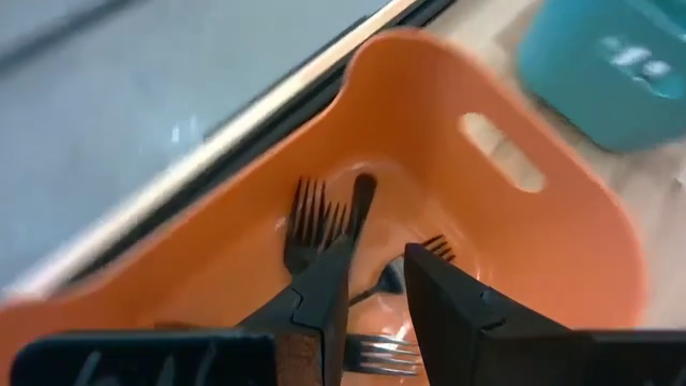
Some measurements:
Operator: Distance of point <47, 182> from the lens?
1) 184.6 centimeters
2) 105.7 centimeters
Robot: 2
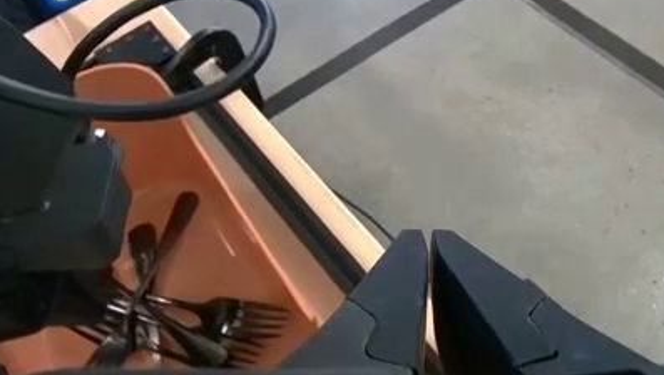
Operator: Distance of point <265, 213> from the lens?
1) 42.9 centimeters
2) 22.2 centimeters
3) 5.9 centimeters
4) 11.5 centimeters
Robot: 1
